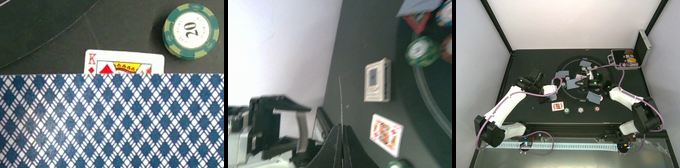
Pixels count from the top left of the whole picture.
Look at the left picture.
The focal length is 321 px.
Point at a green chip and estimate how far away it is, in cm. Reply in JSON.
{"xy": [191, 32], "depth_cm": 23.3}
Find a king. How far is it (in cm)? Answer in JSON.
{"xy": [123, 65], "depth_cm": 25.0}
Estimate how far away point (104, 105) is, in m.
0.068
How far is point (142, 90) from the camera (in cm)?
6.9
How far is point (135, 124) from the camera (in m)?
0.069
